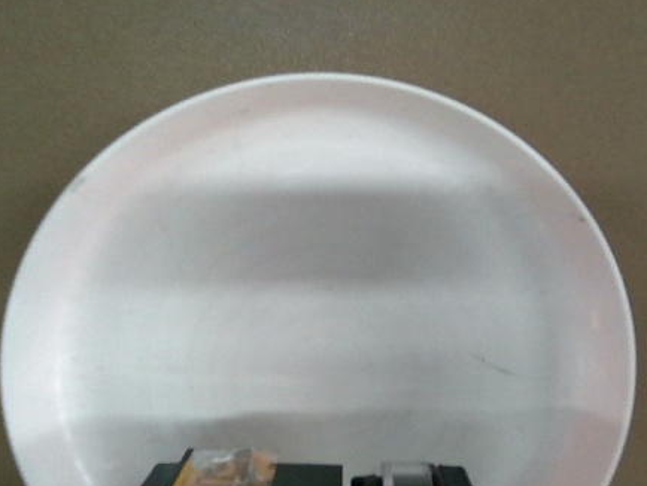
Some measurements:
The point at (282,158) sits 171 millimetres from the camera.
The camera's distance to the point at (543,279) comes out to 174 millimetres.
The distance from the camera to the point at (38,61) is 170 millimetres.
The point at (333,445) is more remote from the camera than the point at (120,178) by 27 millimetres.
